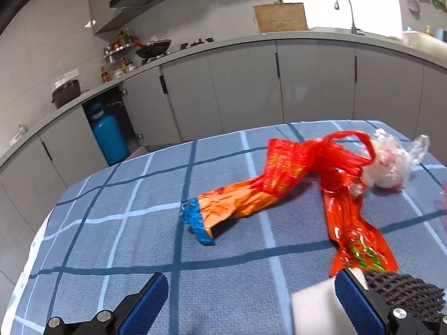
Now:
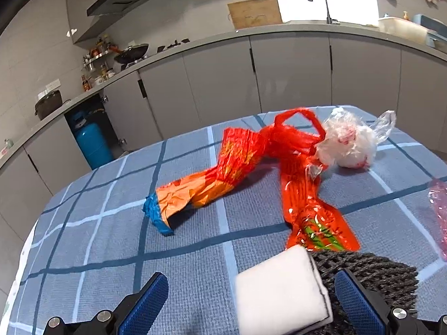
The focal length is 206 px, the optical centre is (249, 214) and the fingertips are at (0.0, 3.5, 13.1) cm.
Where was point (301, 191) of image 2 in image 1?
[345, 209]
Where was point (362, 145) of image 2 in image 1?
[399, 168]
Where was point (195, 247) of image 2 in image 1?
[239, 259]
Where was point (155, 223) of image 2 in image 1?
[196, 231]
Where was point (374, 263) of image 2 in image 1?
[412, 284]
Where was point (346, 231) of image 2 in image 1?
[387, 252]
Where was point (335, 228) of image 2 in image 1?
[377, 249]
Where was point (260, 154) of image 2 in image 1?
[307, 169]
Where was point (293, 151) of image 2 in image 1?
[337, 169]
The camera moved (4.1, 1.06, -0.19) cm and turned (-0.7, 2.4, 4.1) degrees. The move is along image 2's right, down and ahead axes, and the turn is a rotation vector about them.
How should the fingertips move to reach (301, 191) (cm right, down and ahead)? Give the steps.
Same point in image 1: (345, 209)
Lens distortion: too large to triangulate
Depth ≈ 22.2 cm
Right of the camera ≈ 5.7 cm
Down from the camera ≈ -2.6 cm
From the fingertips = (right, down, depth) − fingertips = (5.7, -2.6, 22.2) − (0.0, 3.5, 13.1) = (5.7, -6.1, 9.1) cm
Between the fingers? no
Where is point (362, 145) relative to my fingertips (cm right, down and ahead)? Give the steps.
Same point in image 1: (399, 168)
Lens distortion: too large to triangulate
Depth ≈ 22.3 cm
Right of the camera ≈ 14.3 cm
Down from the camera ≈ -8.7 cm
From the fingertips = (right, down, depth) − fingertips = (14.3, -8.7, 22.3) − (0.0, 3.5, 13.1) = (14.3, -12.2, 9.2) cm
Between the fingers? no
